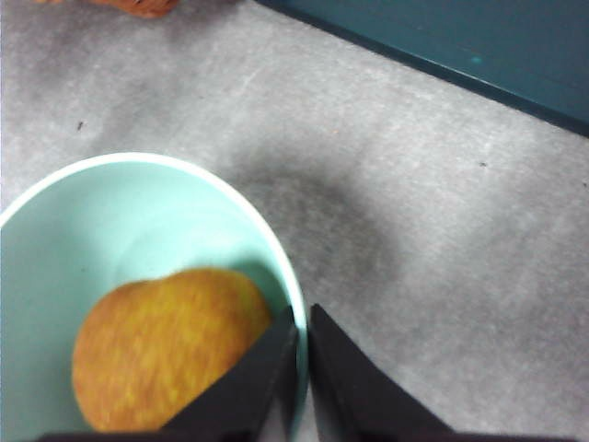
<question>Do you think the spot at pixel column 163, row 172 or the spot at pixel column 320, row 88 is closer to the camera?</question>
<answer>the spot at pixel column 163, row 172</answer>
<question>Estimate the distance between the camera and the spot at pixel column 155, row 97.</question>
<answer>20.9 centimeters</answer>
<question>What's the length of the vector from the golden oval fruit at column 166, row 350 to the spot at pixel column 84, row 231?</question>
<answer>5.9 centimeters</answer>
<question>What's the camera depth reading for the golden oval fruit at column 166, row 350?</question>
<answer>10.8 centimeters</answer>
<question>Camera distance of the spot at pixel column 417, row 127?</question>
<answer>16.7 centimeters</answer>
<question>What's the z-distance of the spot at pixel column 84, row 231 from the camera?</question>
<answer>14.1 centimeters</answer>
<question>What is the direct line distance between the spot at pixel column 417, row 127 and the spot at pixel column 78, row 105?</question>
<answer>17.6 centimeters</answer>
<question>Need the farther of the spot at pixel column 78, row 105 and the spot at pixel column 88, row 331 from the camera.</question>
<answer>the spot at pixel column 78, row 105</answer>
